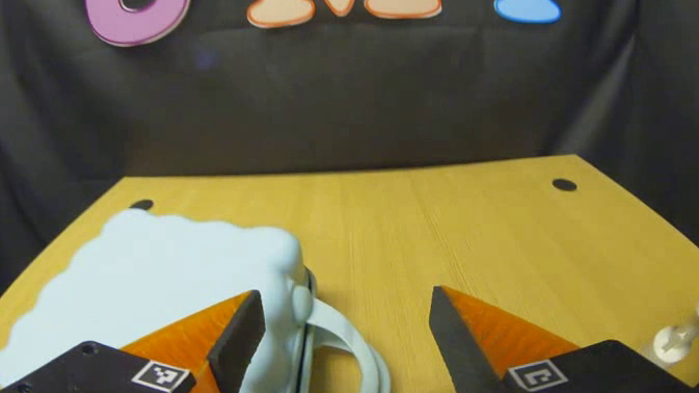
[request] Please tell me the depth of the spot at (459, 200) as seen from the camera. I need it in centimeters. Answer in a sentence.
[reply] The range from the camera to the spot at (459, 200) is 55.3 cm.
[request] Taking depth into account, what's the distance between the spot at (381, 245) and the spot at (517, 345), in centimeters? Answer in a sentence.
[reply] Going straight from the spot at (381, 245) to the spot at (517, 345) covers 37.2 cm.
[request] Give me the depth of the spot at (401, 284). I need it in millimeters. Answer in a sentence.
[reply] Relative to the camera, the spot at (401, 284) sits at a depth of 398 mm.
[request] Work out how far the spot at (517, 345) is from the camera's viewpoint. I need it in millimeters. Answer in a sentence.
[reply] Measured from the camera, the spot at (517, 345) is 94 mm away.
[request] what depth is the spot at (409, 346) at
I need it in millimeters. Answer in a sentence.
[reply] The spot at (409, 346) lies at roughly 313 mm from the camera.
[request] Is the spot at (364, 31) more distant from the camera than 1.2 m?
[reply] no
